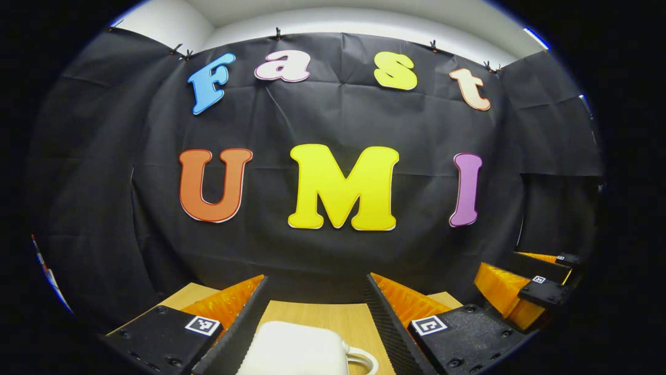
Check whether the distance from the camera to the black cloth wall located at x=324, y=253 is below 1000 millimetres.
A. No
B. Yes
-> B
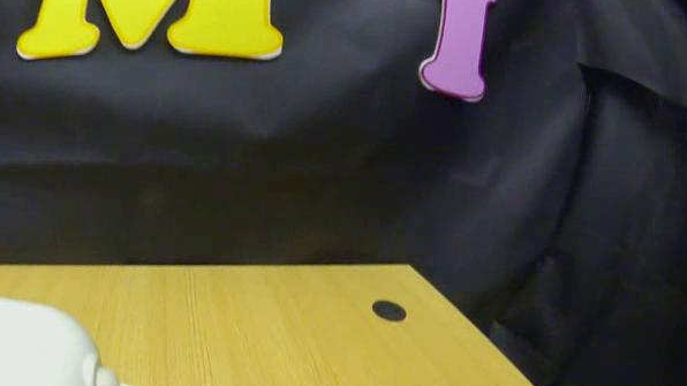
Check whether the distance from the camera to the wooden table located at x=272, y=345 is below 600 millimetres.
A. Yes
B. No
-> A
